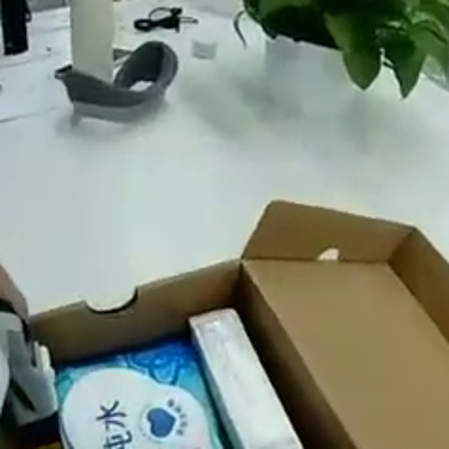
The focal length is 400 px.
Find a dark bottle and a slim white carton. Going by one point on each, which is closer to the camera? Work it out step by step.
Dark bottle: pixel (10, 12), depth ≈ 63.7 cm
Slim white carton: pixel (255, 404), depth ≈ 19.5 cm
Compare the depths: 19.5 < 63.7
Answer: slim white carton
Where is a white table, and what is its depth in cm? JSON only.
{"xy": [189, 193], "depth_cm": 41.0}
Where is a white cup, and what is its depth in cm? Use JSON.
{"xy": [93, 19], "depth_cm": 45.0}
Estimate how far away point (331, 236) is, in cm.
25.9
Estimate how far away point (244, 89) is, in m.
0.626
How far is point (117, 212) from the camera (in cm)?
37.4
